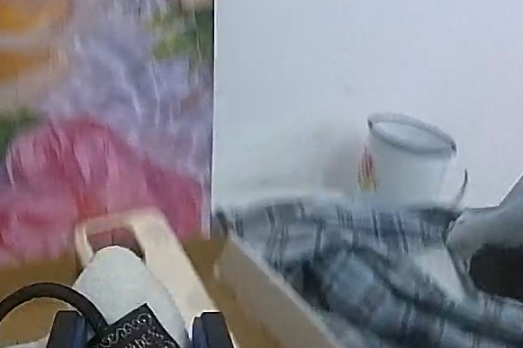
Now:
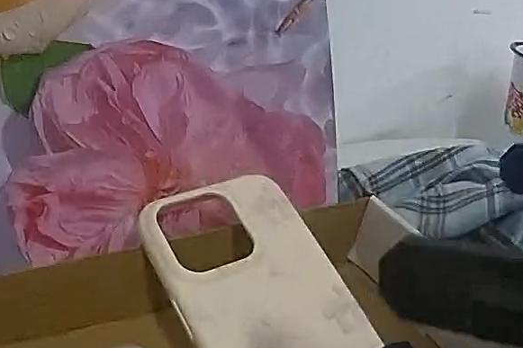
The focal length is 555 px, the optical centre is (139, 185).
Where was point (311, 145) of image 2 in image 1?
[192, 194]
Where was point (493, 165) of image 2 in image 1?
[331, 215]
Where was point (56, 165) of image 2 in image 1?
[18, 196]
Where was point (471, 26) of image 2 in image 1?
[340, 101]
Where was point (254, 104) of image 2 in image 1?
[154, 164]
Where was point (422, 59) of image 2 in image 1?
[295, 126]
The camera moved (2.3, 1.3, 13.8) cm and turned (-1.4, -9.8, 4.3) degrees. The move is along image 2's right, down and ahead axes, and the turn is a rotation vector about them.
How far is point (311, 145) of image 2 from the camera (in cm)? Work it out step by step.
Match in image 1: (192, 194)
Lens distortion: too large to triangulate
Estimated depth ≈ 30.7 cm
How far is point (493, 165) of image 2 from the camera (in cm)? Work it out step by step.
Match in image 1: (331, 215)
Lens distortion: too large to triangulate
Estimated depth ≈ 31.7 cm
